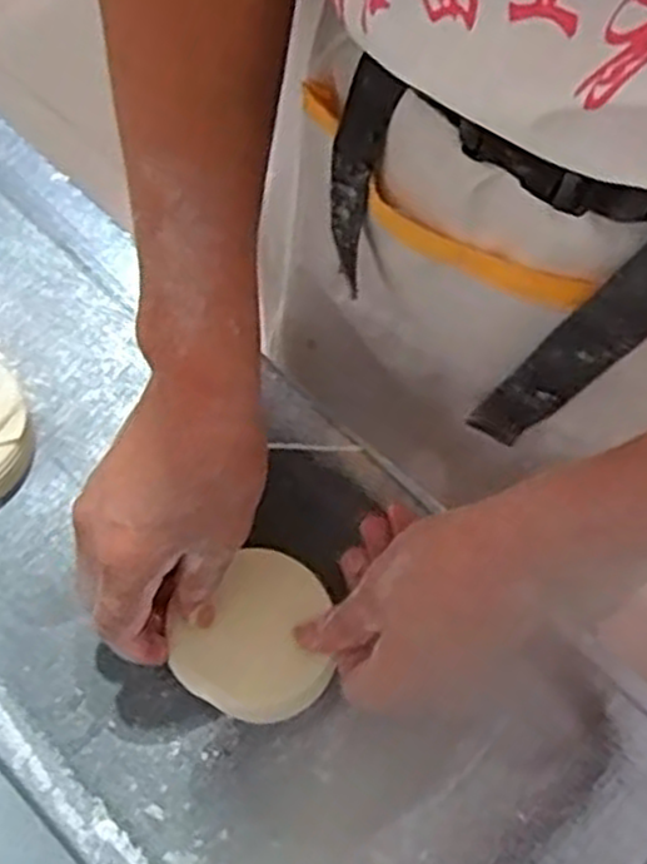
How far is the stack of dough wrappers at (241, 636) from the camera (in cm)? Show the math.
Endpoints: (251, 547), (251, 723)
Actual size ≈ 9.6 cm
Size in the image = 723 - 547 = 176 px
Focal length ≈ 910 px
Depth = focal length · actual size / size in the image = 910 · 9.6 / 176 = 49.6 cm
